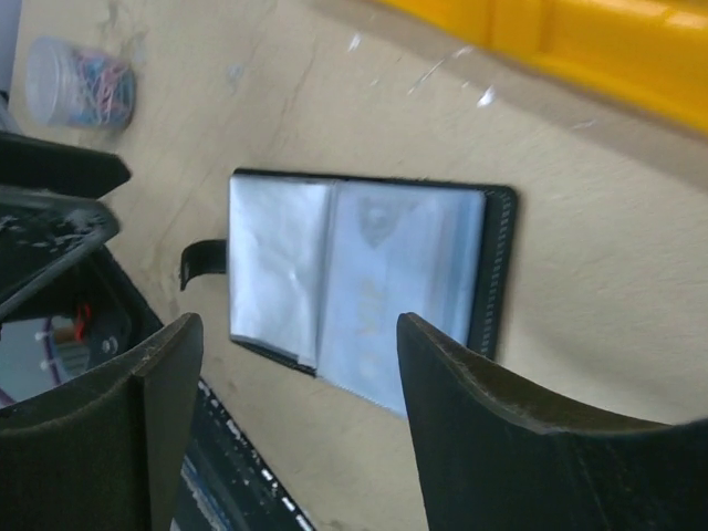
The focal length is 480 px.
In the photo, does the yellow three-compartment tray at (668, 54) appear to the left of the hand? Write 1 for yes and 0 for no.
0

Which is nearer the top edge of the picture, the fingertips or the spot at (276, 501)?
the fingertips

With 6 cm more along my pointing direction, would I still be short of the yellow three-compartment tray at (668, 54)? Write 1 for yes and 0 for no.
0

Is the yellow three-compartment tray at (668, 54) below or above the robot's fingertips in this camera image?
above

